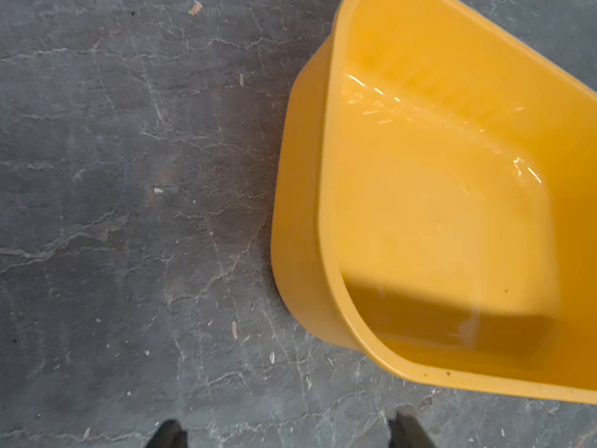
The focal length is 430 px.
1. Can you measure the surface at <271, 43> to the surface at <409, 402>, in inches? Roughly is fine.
8in
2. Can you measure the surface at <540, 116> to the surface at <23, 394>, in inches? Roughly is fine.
12in
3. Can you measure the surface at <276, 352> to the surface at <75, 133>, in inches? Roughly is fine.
5in
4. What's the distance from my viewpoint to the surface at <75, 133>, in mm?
168mm
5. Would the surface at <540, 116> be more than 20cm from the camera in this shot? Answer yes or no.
Yes
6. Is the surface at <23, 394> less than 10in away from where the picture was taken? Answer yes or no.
Yes
